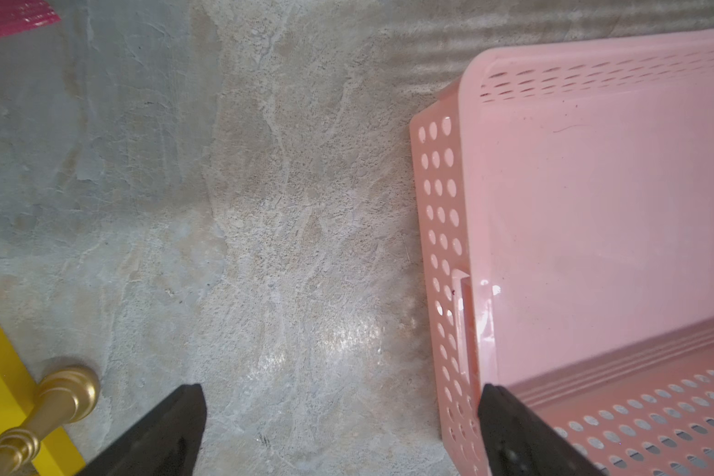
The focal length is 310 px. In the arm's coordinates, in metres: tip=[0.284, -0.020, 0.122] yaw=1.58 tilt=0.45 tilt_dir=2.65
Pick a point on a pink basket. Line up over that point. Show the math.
Pink basket: at (605, 165)
Where the gripper would land: (305, 287)
Offset right in the picture ≈ 0.236 m
Offset up in the picture ≈ 0.079 m
Picture right, in the arm's axes = (cos(yaw), sin(yaw)) = (cos(1.58), sin(1.58)) = (-0.009, 1.000)
Picture up, in the arm's axes = (-sin(yaw), cos(yaw)) = (-1.000, -0.009)
Move = offset right × picture right + offset up × picture up = 0.236 × (-0.009, 1.000) + 0.079 × (-1.000, -0.009) = (-0.081, 0.235) m
Goal = tip + move = (0.284, -0.020) + (-0.081, 0.235) = (0.203, 0.215) m
Length of the move = √((-0.081)² + 0.235²) = 0.249 m
Lined up before moving (within 0.02 m)? 0.249 ≥ 0.02, so no
